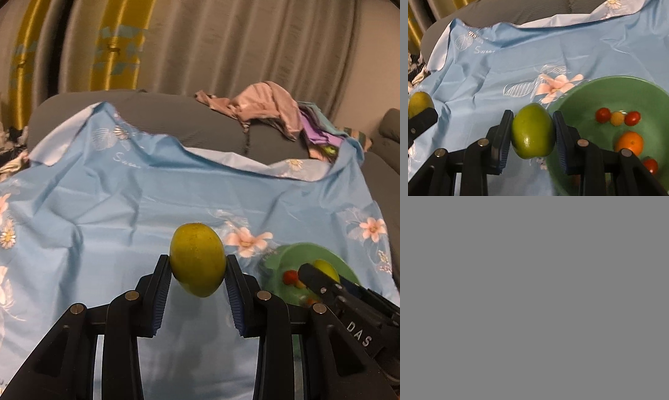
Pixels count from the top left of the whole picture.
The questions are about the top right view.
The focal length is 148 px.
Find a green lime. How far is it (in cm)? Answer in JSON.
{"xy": [533, 130], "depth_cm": 9.5}
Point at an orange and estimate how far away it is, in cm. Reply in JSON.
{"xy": [629, 142], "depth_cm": 16.3}
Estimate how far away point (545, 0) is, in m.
0.521
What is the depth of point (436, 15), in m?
0.812
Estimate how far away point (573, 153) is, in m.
0.073
